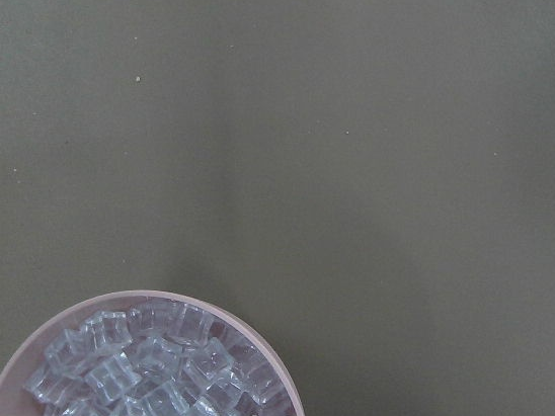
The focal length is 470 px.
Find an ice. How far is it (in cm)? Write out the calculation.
Location: (113, 377)
Edges: (95, 391), (130, 364)
Size in pixels = √((130 − 95)² + (391 − 364)²) = 44 px
Physical size ≈ 2.7 cm
Distance = focal length × physical size / size in pixels = 470 × 2.7 / 44 = 28.8 cm
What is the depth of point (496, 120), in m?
0.36
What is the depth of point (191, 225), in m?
0.37
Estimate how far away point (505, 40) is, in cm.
36.2
